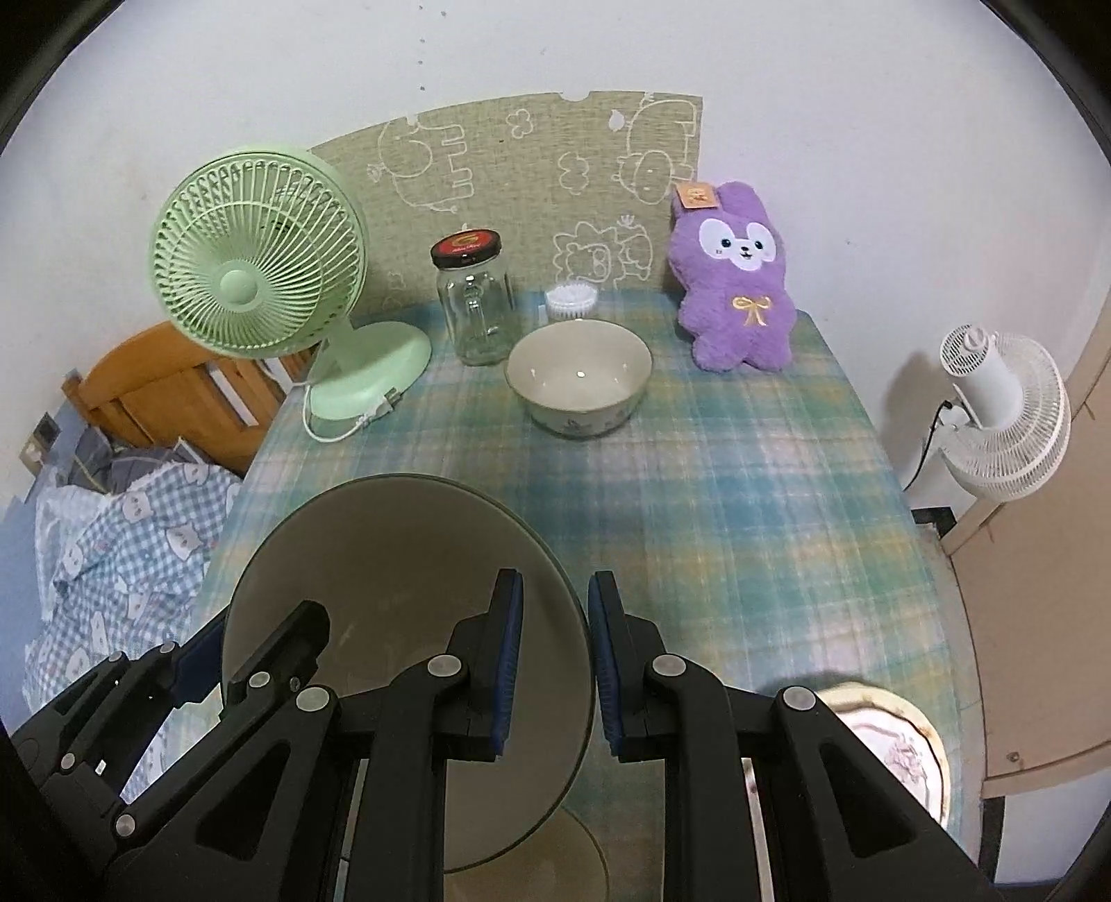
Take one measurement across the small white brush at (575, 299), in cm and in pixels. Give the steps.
Real span ~ 5.3 cm
Endpoints: (545, 303), (598, 297)
Span in pixels = sqrt((598 - 545)**2 + (303 - 297)**2) = 53 px
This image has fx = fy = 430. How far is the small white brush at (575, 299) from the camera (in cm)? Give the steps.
Distance from the camera = focal length * real span / span in pixels = 430 * 5.3 / 53 = 43.0 cm
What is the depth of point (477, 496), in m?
0.127
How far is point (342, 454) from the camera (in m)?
0.405
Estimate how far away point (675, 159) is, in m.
0.370
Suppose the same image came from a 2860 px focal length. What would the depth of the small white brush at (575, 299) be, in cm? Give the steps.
Distance from the camera = focal length * real span / span in pixels = 2860 * 5.3 / 53 = 286.0 cm
